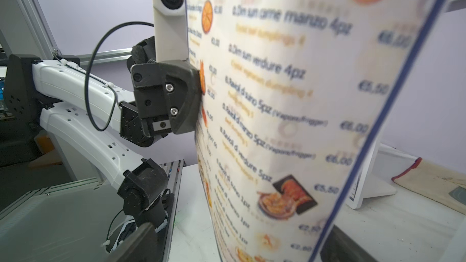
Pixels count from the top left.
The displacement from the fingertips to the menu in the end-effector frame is 18 millimetres to the right, 85 millimetres up and 12 millimetres back.
